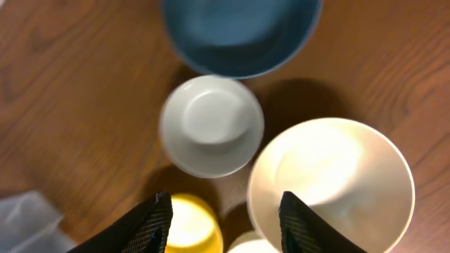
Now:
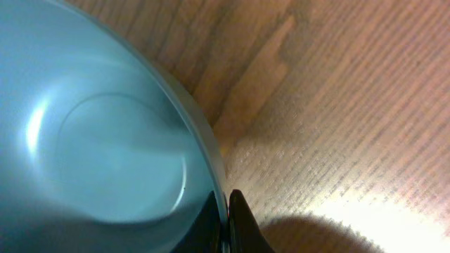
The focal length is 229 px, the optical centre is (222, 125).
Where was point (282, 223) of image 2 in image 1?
[297, 82]
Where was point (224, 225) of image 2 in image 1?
on the gripper
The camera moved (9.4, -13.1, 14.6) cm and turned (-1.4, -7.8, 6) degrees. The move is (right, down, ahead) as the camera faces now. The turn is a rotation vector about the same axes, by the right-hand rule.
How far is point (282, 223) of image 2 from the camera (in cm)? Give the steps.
Match in image 1: (297, 82)
Lens distortion: small
Corrected for the turn = (297, 82) rotated by (1.4, 7.8, -6) degrees = (328, 64)
Shift in y = 64 - 223 = -159 px
Pixels from centre = 64 - 125 = -61 px
Depth = (focal length * move down - pixels from centre * move ahead) / shift = (229 * (-13.1) - (-61) * 14.6) / (-159) = (-2999.9 - (-890.6)) / (-159) = -2109.3 / (-159) = 13.3 cm
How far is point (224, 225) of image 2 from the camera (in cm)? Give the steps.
Match in image 1: it moves with the camera, so can't triangulate
Estimated depth ~ 7.4 cm
